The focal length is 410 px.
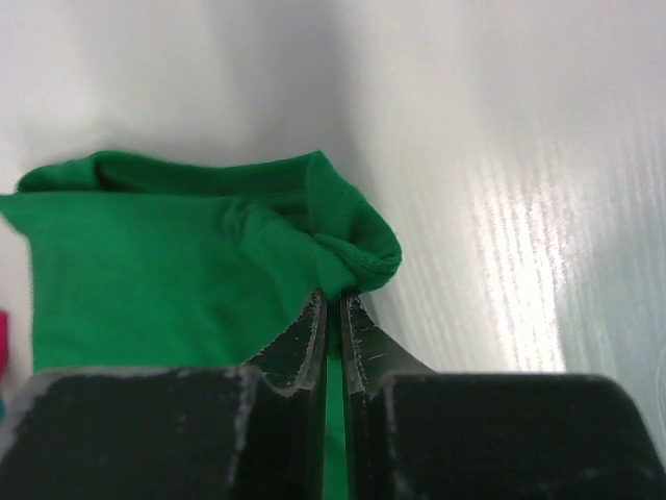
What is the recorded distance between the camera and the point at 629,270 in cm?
18.9

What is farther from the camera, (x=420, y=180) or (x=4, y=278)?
(x=4, y=278)

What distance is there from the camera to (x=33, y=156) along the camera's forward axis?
0.784ft

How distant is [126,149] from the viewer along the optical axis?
0.741 ft

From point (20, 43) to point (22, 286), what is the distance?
0.481ft

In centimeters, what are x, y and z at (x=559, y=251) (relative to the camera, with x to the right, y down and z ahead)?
(10.6, 0.1, 19.3)

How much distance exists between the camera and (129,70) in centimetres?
21.7

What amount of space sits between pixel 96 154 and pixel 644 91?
262 mm

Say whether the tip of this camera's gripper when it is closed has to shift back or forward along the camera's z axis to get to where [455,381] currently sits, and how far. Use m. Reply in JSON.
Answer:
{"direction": "back", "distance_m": 0.116}

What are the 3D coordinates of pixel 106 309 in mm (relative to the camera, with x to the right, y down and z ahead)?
(-133, 35, 230)

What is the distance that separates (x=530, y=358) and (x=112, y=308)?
231 millimetres

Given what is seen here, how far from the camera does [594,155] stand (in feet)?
0.598

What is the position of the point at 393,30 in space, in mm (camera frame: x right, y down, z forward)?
(26, -102, 188)

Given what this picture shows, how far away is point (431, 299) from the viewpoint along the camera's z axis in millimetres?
212

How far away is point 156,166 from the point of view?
0.207m

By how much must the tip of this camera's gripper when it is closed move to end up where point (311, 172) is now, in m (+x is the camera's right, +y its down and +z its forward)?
(-0.011, -0.052, 0.036)

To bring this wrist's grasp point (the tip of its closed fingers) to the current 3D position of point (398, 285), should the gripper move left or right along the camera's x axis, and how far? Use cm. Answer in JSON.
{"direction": "right", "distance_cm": 3.2}

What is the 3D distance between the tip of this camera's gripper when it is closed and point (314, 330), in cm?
4.9

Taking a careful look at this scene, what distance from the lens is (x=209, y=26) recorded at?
204mm

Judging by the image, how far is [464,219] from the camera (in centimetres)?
19.9

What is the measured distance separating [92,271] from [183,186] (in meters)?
0.075

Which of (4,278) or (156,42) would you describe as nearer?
(156,42)

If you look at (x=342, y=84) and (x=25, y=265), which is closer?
(x=342, y=84)

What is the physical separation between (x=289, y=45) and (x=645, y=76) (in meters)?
0.160
